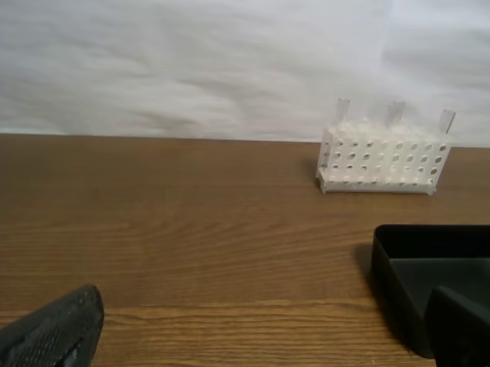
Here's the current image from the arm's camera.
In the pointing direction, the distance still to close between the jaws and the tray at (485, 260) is two hundred thirty-seven millimetres.
